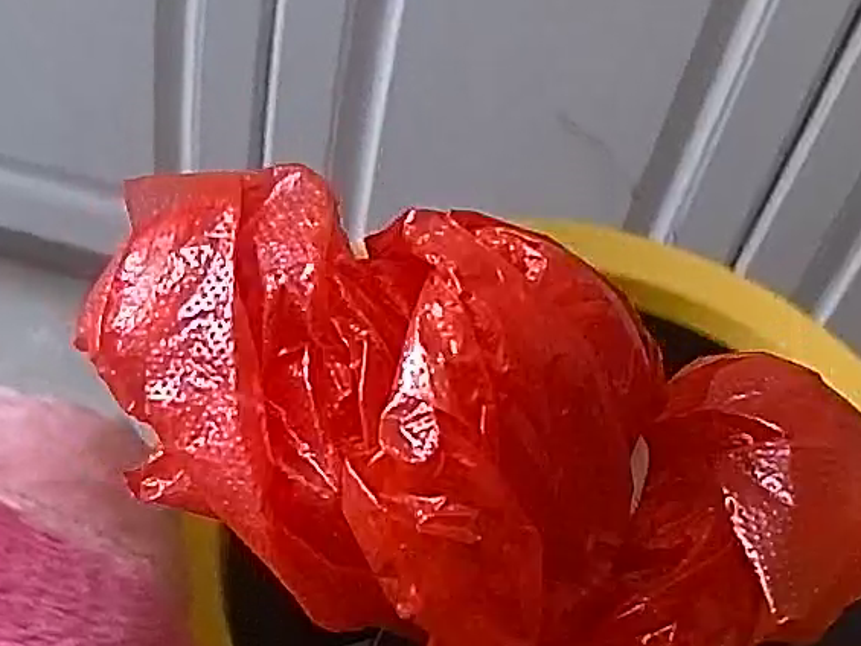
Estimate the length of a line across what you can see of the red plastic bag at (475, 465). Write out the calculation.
True span ≈ 4.7 cm
Opposite edges: (336, 630), (619, 295)
Span in the image = √((619 - 336)² + (630 - 295)²) = 439 px
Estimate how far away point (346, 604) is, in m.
0.093
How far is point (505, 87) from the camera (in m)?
0.660
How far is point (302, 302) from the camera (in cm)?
9.1
